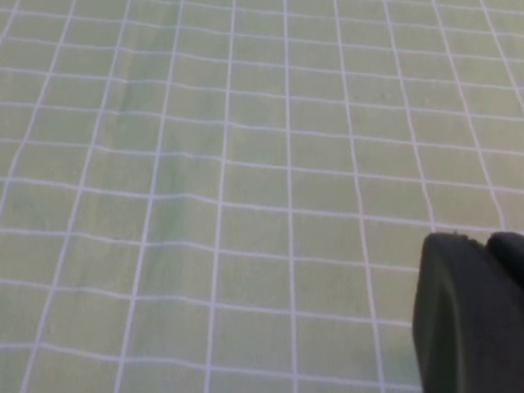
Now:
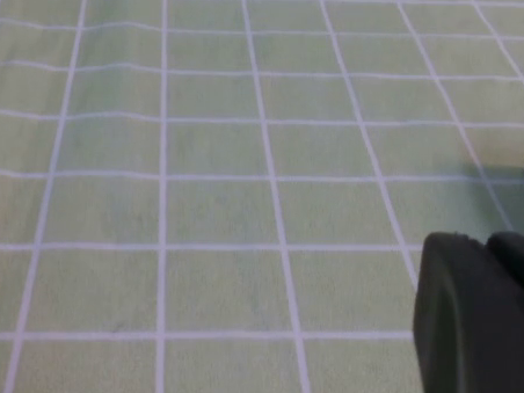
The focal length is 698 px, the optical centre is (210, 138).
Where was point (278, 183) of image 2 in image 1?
out of view
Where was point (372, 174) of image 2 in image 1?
out of view
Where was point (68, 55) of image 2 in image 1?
[132, 280]
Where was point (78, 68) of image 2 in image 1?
[139, 298]
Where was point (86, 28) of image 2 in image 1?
[149, 246]
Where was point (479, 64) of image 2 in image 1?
hidden
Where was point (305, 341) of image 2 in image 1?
out of view
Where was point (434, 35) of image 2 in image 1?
hidden
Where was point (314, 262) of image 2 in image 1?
out of view
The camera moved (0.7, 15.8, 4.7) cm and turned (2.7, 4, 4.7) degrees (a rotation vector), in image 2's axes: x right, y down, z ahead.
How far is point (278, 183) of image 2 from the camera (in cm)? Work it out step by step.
Match in image 1: out of view, so can't triangulate
Estimated depth ~ 31.1 cm
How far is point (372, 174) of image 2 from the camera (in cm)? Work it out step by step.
Match in image 1: out of view, so can't triangulate
Estimated depth ~ 31.9 cm
